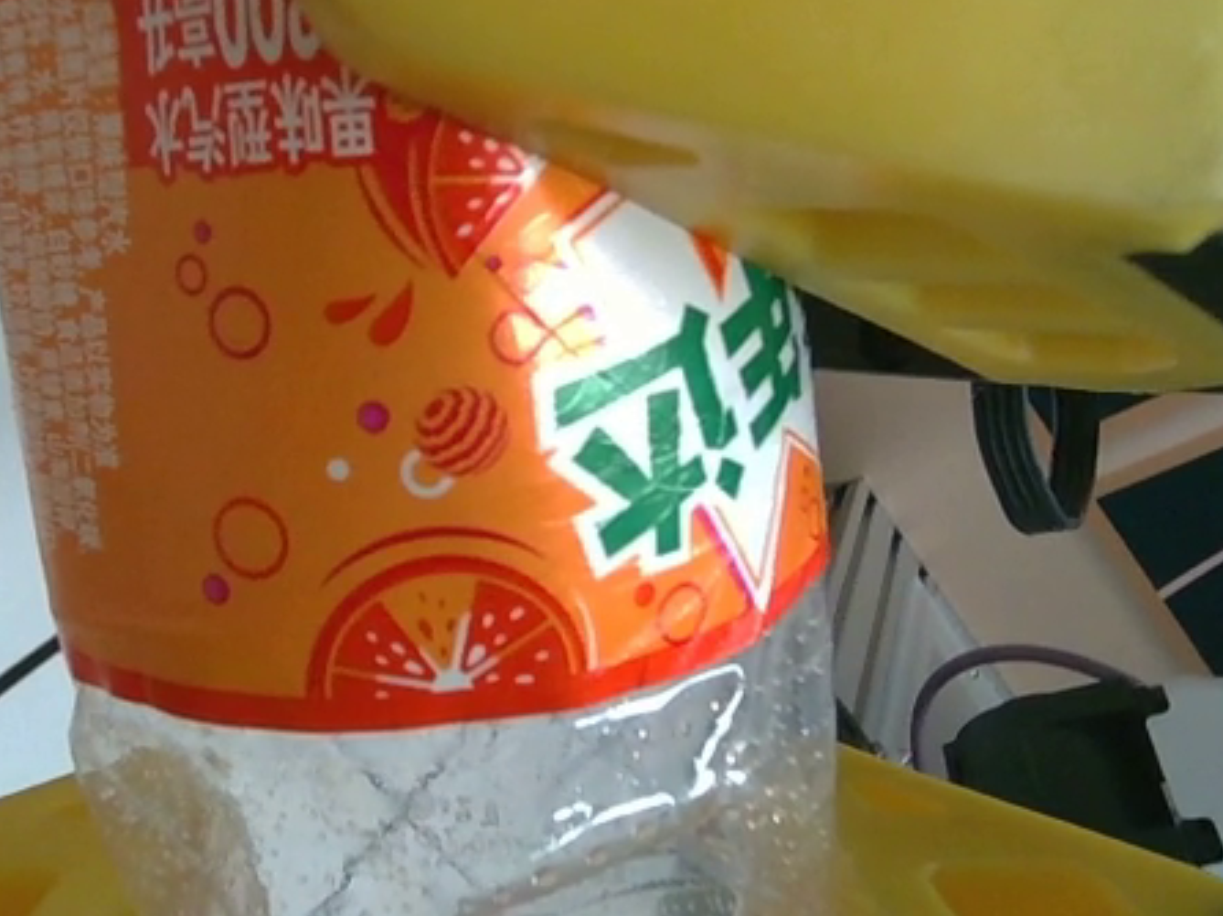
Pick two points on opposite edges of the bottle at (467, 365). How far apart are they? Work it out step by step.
True size ≈ 5.0 cm
Endpoints: (27, 462), (791, 295)
Apparent size = sqrt((791 - 27)^2 + (462 - 295)^2) = 782 px
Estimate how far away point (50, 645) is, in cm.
26.5
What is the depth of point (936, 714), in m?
0.617
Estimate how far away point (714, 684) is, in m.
0.066
